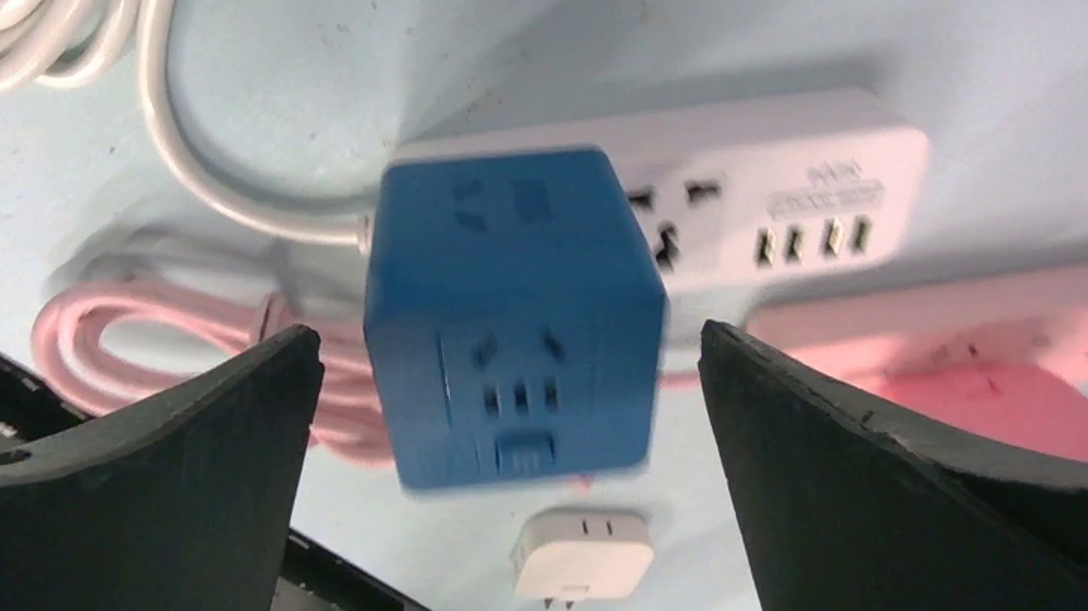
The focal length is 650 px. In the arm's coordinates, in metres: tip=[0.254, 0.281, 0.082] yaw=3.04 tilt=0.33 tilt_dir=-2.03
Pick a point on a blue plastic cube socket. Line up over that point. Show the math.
Blue plastic cube socket: at (516, 294)
Where the gripper would land: (508, 334)
Gap right in the picture ≈ 0.000 m
Gap up in the picture ≈ 0.022 m
Picture right, in the arm's axes = (cos(yaw), sin(yaw)) = (cos(3.04), sin(3.04)) = (-0.995, 0.101)
Picture up, in the arm's axes = (-sin(yaw), cos(yaw)) = (-0.101, -0.995)
Move = gap right * picture right + gap up * picture up = 0.000 * (-0.995, 0.101) + 0.022 * (-0.101, -0.995) = (-0.002, -0.022) m
Goal = tip + move = (0.254, 0.281) + (-0.002, -0.022) = (0.252, 0.259) m
Length of the move = sqrt((-0.002)^2 + (-0.022)^2) = 0.022 m
Already lined up (within 0.02 m)? 0.022 >= 0.02, so no
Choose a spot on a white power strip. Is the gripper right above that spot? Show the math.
White power strip: at (769, 182)
Where the gripper would land: (508, 334)
Gap right in the picture ≈ 0.081 m
Gap up in the picture ≈ 0.012 m
Picture right, in the arm's axes = (cos(yaw), sin(yaw)) = (cos(3.04), sin(3.04)) = (-0.995, 0.101)
Picture up, in the arm's axes = (-sin(yaw), cos(yaw)) = (-0.101, -0.995)
Move = gap right * picture right + gap up * picture up = 0.081 * (-0.995, 0.101) + 0.012 * (-0.101, -0.995) = (-0.082, -0.004) m
Goal = tip + move = (0.254, 0.281) + (-0.082, -0.004) = (0.172, 0.277) m
Length of the move = sqrt((-0.082)^2 + (-0.004)^2) = 0.082 m
Lined up (within 0.02 m)? 0.082 >= 0.02, so no
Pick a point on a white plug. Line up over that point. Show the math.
White plug: at (583, 554)
Where the gripper would land: (508, 334)
Gap right in the picture ≈ 0.043 m
Gap up in the picture ≈ -0.200 m
Picture right, in the arm's axes = (cos(yaw), sin(yaw)) = (cos(3.04), sin(3.04)) = (-0.995, 0.101)
Picture up, in the arm's axes = (-sin(yaw), cos(yaw)) = (-0.101, -0.995)
Move = gap right * picture right + gap up * picture up = 0.043 * (-0.995, 0.101) + (-0.200) * (-0.101, -0.995) = (-0.023, 0.203) m
Goal = tip + move = (0.254, 0.281) + (-0.023, 0.203) = (0.231, 0.484) m
Length of the move = sqrt((-0.023)^2 + 0.203^2) = 0.204 m
Already lined up (within 0.02 m)? 0.204 >= 0.02, so no
